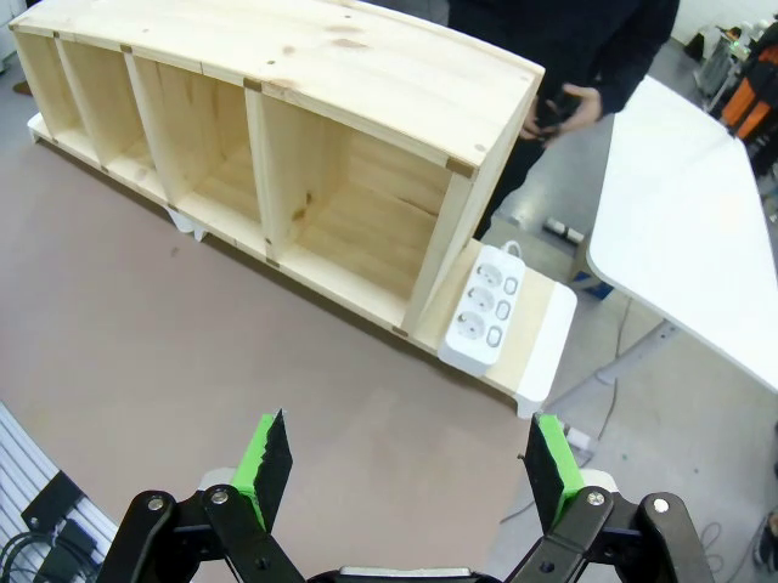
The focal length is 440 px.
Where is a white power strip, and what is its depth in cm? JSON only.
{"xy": [486, 304], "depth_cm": 54.7}
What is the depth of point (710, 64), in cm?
341.0
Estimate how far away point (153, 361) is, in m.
0.53
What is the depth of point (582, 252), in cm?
190.9
